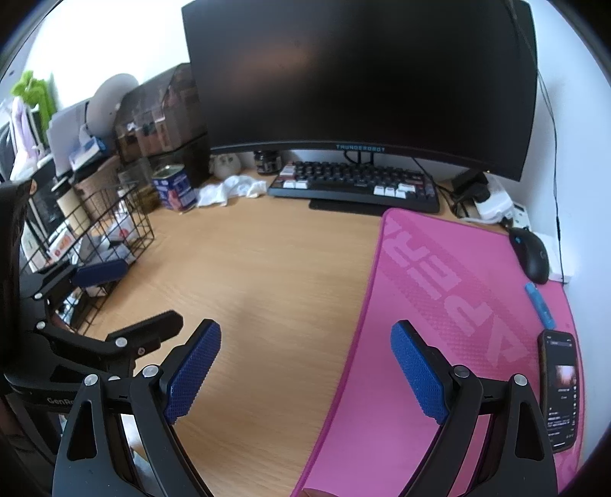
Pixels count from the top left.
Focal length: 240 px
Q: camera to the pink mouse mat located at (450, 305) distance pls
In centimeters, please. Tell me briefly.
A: Looks like 22.3 centimeters.
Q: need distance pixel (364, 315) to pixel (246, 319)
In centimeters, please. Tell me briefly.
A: Approximately 12.5 centimeters.
